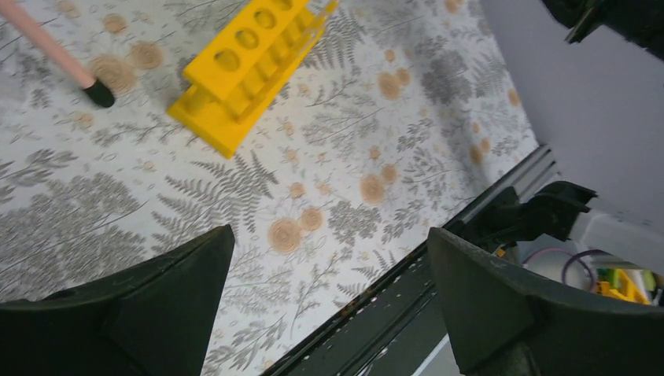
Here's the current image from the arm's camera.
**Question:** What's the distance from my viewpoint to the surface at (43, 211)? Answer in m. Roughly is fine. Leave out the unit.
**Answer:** 0.28

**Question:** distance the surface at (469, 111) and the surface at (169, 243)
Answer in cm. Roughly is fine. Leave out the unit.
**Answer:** 55

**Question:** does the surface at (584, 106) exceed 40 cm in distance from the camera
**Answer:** yes

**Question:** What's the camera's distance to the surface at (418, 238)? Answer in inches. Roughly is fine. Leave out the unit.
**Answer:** 20

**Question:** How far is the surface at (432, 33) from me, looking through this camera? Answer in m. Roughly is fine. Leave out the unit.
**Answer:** 0.61

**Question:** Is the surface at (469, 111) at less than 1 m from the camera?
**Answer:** yes

